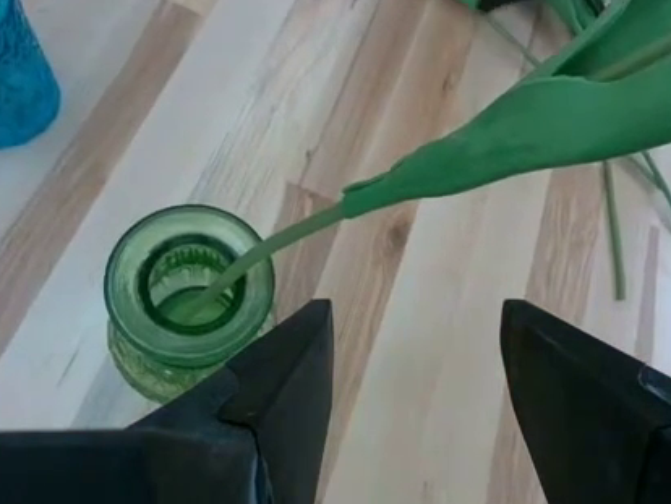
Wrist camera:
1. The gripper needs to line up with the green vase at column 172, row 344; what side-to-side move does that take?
For the green vase at column 172, row 344: 6.8 cm left.
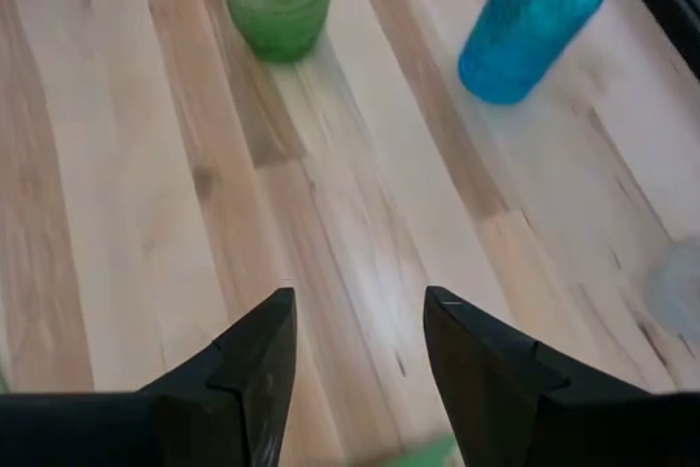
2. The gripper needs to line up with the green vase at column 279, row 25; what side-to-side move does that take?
For the green vase at column 279, row 25: 3.9 cm left.
